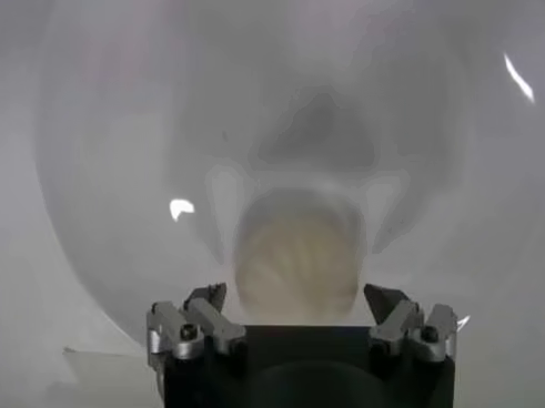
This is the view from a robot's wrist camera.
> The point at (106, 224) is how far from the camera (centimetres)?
roughly 22 centimetres
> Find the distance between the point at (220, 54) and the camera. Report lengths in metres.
roughly 0.22 metres
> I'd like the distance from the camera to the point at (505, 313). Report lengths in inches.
roughly 10 inches
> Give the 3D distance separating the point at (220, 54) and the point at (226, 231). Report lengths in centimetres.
roughly 11 centimetres
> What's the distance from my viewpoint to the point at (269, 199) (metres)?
roughly 0.24 metres
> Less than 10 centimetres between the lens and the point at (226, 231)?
no
